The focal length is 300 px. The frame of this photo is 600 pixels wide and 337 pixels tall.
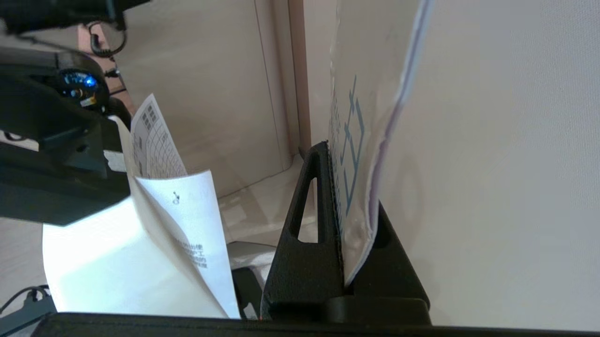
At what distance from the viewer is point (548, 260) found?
1.100ft

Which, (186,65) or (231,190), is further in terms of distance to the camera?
(231,190)

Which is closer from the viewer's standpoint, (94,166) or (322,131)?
(94,166)

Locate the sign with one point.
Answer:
[356, 131]

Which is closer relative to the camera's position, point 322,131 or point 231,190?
point 322,131

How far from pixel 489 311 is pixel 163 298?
1.583ft

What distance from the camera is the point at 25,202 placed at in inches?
6.66

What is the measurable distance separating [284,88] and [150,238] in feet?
2.801

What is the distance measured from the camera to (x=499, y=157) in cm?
32.8

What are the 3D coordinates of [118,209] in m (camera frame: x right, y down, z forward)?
(-0.119, 0.028, 0.201)

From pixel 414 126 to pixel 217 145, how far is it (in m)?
0.729

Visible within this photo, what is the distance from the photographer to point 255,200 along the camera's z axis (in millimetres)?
1156

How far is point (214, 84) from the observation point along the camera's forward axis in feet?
2.870

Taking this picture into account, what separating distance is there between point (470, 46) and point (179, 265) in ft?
1.103

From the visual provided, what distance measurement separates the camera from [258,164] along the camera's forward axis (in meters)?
1.157

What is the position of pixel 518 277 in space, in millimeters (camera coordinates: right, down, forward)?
(284, 142, 384)

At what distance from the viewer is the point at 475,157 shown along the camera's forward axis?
1.168 ft

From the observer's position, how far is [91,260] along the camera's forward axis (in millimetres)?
191
